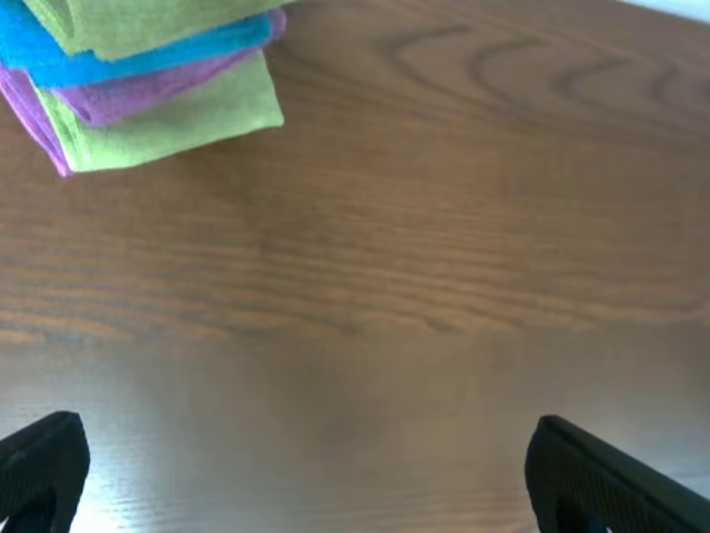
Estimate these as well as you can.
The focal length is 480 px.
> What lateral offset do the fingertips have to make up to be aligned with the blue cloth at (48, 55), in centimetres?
Left 13 cm.
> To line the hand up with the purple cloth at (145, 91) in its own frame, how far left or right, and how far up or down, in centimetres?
Left 9 cm; up 4 cm.
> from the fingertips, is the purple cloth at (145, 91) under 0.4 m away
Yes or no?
Yes.
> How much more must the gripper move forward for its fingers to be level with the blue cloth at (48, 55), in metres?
0.20 m.
